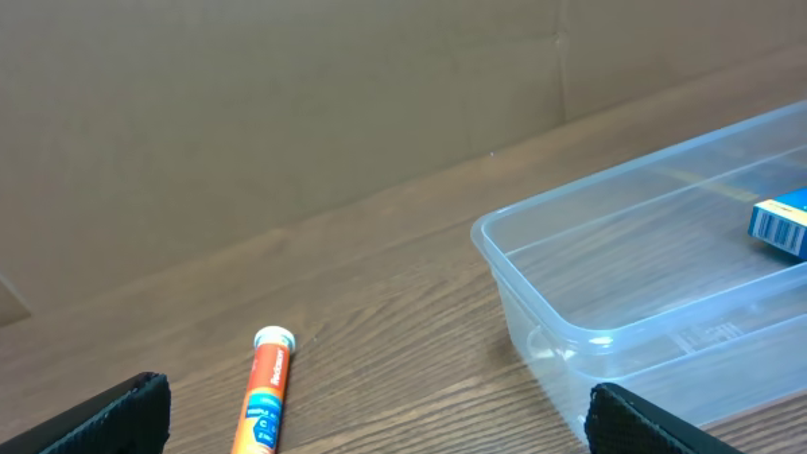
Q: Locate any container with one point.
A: <646, 256>
